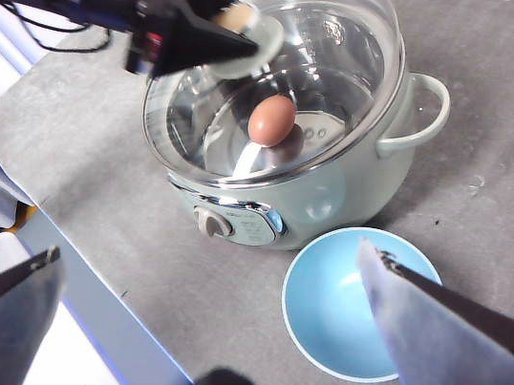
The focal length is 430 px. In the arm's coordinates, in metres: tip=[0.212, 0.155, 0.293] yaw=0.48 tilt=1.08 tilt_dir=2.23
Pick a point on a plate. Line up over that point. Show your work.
Plate: pixel (352, 300)
Spot straight below the gripper: below the image
Offset right in the image: about 0.037 m
Offset up in the image: about 0.091 m
Image right, in the arm's axes = (cos(yaw), sin(yaw)) = (cos(0.48), sin(0.48)) = (0.887, 0.462)
Image up, in the arm's axes = (-sin(yaw), cos(yaw)) = (-0.462, 0.887)
Move = offset right * image right + offset up * image up = 0.037 * (0.887, 0.462) + 0.091 * (-0.462, 0.887) = (-0.009, 0.098) m
New position = tip + move = (0.212, 0.155) + (-0.009, 0.098) = (0.203, 0.253) m
Distance to move = sqrt((-0.009)^2 + 0.098^2) = 0.098 m
Lined up before moving (within 0.02 m)? 0.098 >= 0.02, so no
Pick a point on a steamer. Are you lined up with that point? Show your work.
Steamer: pixel (324, 196)
Spot straight below the gripper: below the image
Offset right in the image: about 0.032 m
Offset up in the image: about 0.142 m
Image right, in the arm's axes = (cos(yaw), sin(yaw)) = (cos(0.48), sin(0.48)) = (0.887, 0.462)
Image up, in the arm's axes = (-sin(yaw), cos(yaw)) = (-0.462, 0.887)
Move = offset right * image right + offset up * image up = 0.032 * (0.887, 0.462) + 0.142 * (-0.462, 0.887) = (-0.037, 0.141) m
New position = tip + move = (0.212, 0.155) + (-0.037, 0.141) = (0.175, 0.296) m
Distance to move = sqrt((-0.037)^2 + 0.141^2) = 0.146 m
Lined up (within 0.02 m)? 0.146 >= 0.02, so no
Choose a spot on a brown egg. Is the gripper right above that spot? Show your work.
Brown egg: pixel (271, 119)
Spot straight below the gripper: below the image
Offset right in the image: about -0.004 m
Offset up in the image: about 0.249 m
Image right, in the arm's axes = (cos(yaw), sin(yaw)) = (cos(0.48), sin(0.48)) = (0.887, 0.462)
Image up, in the arm's axes = (-sin(yaw), cos(yaw)) = (-0.462, 0.887)
Move = offset right * image right + offset up * image up = -0.004 * (0.887, 0.462) + 0.249 * (-0.462, 0.887) = (-0.119, 0.219) m
New position = tip + move = (0.212, 0.155) + (-0.119, 0.219) = (0.093, 0.374) m
Distance to move = sqrt((-0.119)^2 + 0.219^2) = 0.249 m
Lined up (within 0.02 m)? 0.249 >= 0.02, so no
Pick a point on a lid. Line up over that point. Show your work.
Lid: pixel (342, 32)
Spot straight below the gripper: below the image
Offset right in the image: about 0.077 m
Offset up in the image: about 0.307 m
Image right, in the arm's axes = (cos(yaw), sin(yaw)) = (cos(0.48), sin(0.48)) = (0.887, 0.462)
Image up, in the arm's axes = (-sin(yaw), cos(yaw)) = (-0.462, 0.887)
Move = offset right * image right + offset up * image up = 0.077 * (0.887, 0.462) + 0.307 * (-0.462, 0.887) = (-0.074, 0.308) m
New position = tip + move = (0.212, 0.155) + (-0.074, 0.308) = (0.138, 0.463) m
Distance to move = sqrt((-0.074)^2 + 0.308^2) = 0.317 m
Lined up before moving (within 0.02 m)? 0.317 >= 0.02, so no
